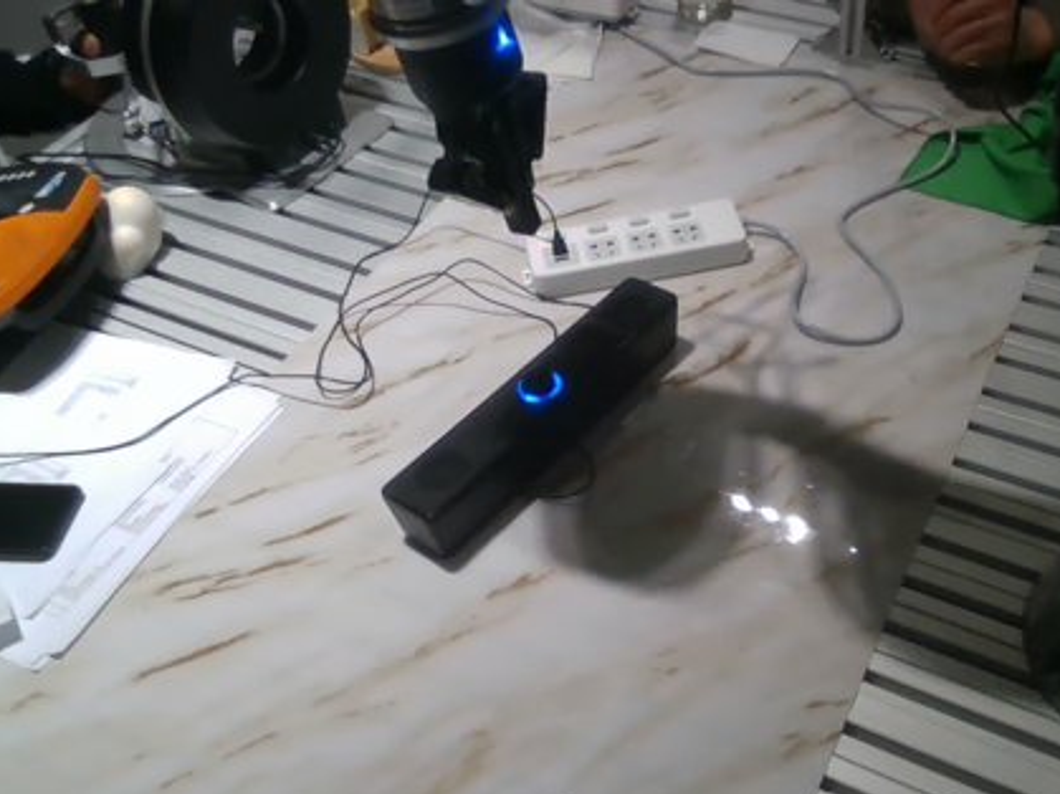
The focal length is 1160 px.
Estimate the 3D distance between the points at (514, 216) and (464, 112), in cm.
9.7
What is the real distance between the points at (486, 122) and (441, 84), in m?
0.045
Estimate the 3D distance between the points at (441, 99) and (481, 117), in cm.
3.6
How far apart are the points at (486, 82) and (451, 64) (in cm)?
2.5
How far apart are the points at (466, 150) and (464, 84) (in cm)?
4.9
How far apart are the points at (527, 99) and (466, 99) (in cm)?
9.3
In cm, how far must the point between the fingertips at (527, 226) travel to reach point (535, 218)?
0.8
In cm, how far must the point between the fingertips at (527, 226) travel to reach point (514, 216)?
3.0
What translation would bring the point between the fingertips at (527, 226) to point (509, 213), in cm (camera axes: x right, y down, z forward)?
-0.9, -0.3, -3.0
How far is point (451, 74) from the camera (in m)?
0.714
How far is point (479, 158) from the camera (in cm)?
77.3
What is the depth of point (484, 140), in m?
0.766
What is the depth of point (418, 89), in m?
0.734
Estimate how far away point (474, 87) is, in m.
0.723
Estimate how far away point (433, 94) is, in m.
0.729
